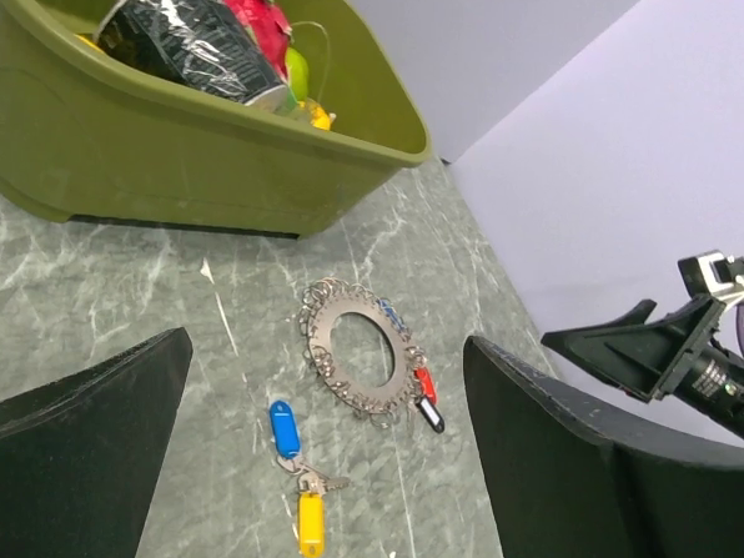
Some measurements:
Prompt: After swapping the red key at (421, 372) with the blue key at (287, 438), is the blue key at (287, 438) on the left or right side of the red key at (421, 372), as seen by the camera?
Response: right

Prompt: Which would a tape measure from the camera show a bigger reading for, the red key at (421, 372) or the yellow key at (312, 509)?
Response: the red key

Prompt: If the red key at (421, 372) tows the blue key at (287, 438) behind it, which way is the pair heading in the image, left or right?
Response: right

